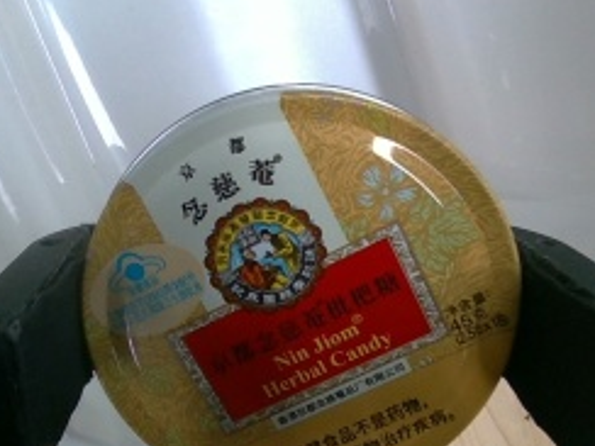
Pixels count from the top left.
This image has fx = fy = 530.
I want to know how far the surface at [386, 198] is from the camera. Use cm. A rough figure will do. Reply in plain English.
The camera sees the surface at [386, 198] at a depth of 8 cm.

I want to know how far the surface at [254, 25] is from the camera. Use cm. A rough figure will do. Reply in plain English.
The camera sees the surface at [254, 25] at a depth of 23 cm.

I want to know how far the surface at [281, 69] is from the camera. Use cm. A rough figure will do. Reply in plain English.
The camera sees the surface at [281, 69] at a depth of 24 cm.

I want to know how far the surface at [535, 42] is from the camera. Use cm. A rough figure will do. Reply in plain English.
The camera sees the surface at [535, 42] at a depth of 25 cm.

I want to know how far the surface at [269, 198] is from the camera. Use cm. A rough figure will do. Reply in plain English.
The camera sees the surface at [269, 198] at a depth of 8 cm.

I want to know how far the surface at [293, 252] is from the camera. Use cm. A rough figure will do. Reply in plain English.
The camera sees the surface at [293, 252] at a depth of 8 cm.

